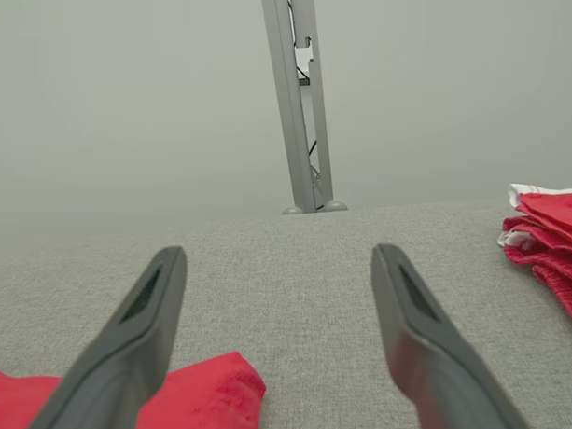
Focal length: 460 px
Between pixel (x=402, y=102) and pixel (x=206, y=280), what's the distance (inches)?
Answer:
roughly 18.4 inches
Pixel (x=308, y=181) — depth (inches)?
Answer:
roughly 30.3 inches
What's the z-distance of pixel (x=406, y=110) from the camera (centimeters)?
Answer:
roughly 70.3 centimeters
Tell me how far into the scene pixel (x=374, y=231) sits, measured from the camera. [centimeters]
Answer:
roughly 41.1 centimeters
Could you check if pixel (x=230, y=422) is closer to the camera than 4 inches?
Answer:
no
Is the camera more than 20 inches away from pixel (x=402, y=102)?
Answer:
yes
